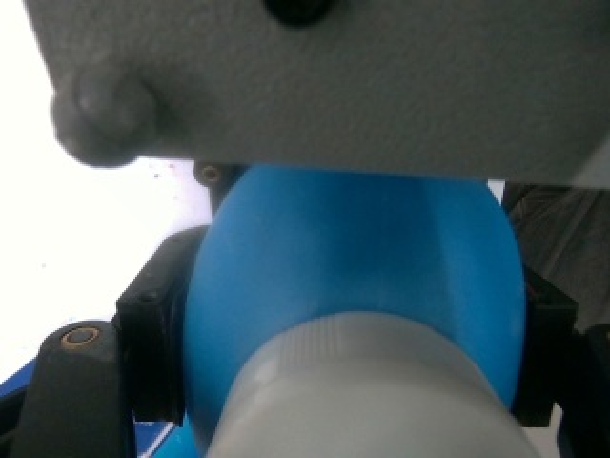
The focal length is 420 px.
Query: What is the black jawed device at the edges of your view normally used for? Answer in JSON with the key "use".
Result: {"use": "gripping and holding objects"}
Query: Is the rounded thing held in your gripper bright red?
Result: No, it's blue.
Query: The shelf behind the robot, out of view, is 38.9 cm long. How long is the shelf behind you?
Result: The shelf behind me is 38.9 cm long.
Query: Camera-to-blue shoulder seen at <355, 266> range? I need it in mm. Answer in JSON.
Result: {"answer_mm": 65}
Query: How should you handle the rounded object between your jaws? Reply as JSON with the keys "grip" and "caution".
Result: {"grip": "hold it evenly from both sides", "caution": "avoid squeezing too hard, as it may deform or slip"}
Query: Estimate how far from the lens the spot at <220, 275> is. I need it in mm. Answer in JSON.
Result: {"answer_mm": 70}
